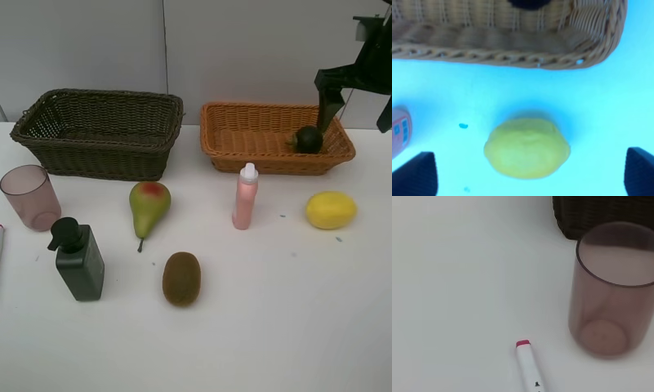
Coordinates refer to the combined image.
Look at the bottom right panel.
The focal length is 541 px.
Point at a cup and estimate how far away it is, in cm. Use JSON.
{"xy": [619, 288], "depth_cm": 34.0}
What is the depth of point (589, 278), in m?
0.352
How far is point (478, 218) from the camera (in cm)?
51.4
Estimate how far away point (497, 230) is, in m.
0.502
